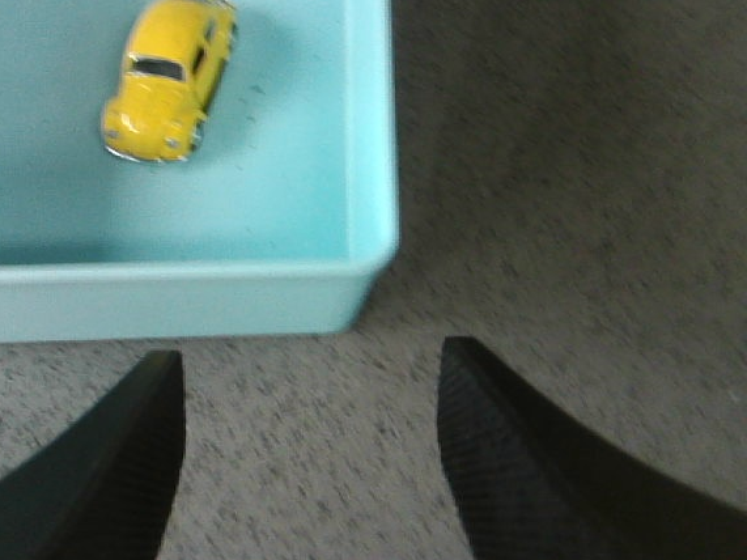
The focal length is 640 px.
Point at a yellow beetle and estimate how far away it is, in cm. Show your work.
Pixel: (175, 56)
Edges: (121, 60), (214, 92)
Apparent span = sqrt((214 - 121)**2 + (92 - 60)**2) = 98 px
Real span ~ 4.9 cm
Distance = focal length * real span / apparent span = 640 * 4.9 / 98 = 32.0 cm
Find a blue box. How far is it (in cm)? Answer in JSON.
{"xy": [45, 237], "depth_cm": 31.8}
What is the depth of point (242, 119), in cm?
34.8
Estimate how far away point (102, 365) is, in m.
0.292
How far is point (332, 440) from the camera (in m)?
0.275
